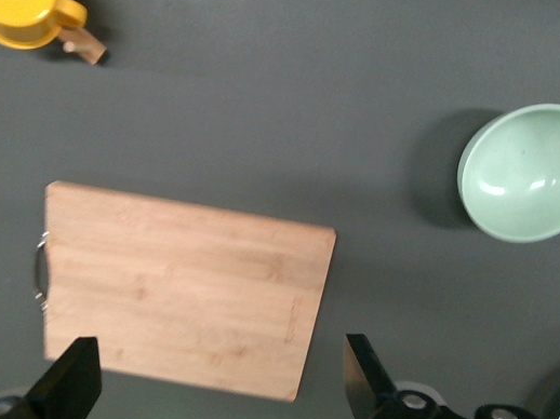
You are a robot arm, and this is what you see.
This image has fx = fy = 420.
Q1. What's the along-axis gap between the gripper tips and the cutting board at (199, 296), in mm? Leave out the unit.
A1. 331

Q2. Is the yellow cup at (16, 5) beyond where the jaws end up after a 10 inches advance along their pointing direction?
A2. No

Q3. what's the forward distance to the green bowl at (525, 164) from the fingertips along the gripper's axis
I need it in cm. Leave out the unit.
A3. 28.5

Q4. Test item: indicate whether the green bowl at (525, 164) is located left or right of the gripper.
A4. right

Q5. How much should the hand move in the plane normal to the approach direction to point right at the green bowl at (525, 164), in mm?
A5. right by 302; up by 80

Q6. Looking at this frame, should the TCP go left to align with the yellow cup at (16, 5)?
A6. Yes

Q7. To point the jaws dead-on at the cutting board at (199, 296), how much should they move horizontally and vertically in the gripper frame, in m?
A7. left by 0.050; down by 0.077

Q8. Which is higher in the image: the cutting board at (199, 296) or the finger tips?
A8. The cutting board at (199, 296)

